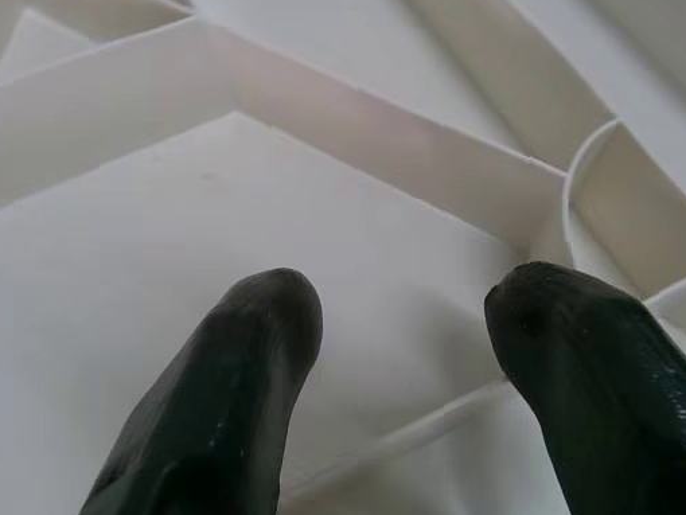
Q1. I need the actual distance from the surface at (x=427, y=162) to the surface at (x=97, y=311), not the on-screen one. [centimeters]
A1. About 8.6 cm apart.

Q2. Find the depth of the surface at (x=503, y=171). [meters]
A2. 0.126 m, roughly.

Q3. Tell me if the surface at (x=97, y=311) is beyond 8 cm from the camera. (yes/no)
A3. yes

